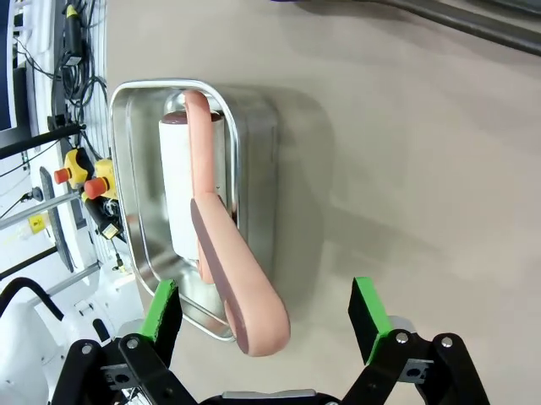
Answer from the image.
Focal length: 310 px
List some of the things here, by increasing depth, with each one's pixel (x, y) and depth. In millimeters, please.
silver metal tray: [137, 108]; 213 mm
red emergency stop button: [95, 187]; 520 mm
red emergency stop button: [61, 176]; 644 mm

